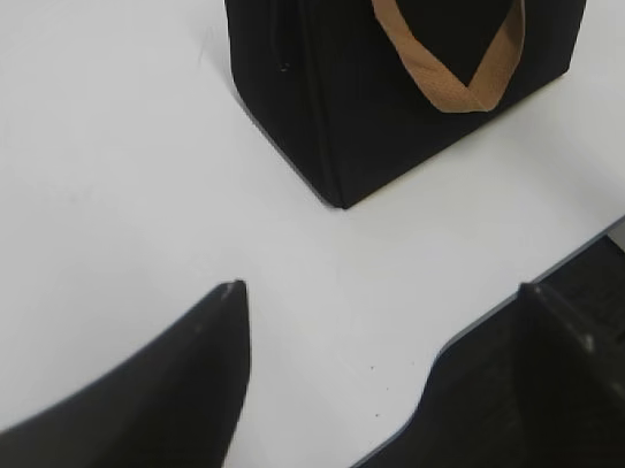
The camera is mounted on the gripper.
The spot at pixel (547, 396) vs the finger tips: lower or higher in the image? lower
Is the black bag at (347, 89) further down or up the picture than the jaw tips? up
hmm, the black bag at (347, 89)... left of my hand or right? left
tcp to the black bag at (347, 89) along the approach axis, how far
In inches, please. 9.2 inches
